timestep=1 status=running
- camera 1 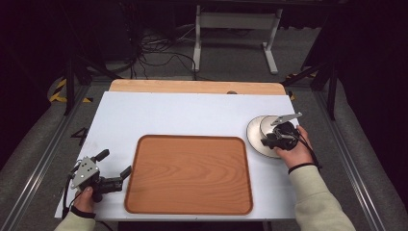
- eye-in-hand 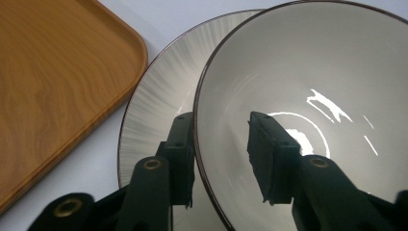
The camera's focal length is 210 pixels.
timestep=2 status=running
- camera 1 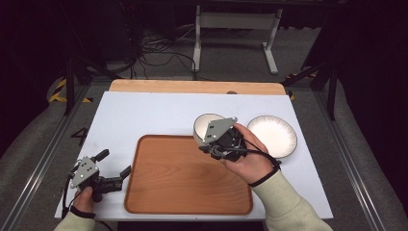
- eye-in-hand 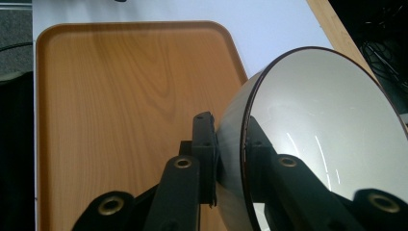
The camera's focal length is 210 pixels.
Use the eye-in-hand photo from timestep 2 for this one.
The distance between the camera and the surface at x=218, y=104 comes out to 296 mm.
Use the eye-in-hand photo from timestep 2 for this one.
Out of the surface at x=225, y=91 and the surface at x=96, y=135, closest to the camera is the surface at x=96, y=135.
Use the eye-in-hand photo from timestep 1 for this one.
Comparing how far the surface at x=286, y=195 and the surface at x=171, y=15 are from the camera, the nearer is the surface at x=286, y=195.
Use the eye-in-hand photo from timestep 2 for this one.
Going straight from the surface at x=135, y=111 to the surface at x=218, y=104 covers 112 mm.
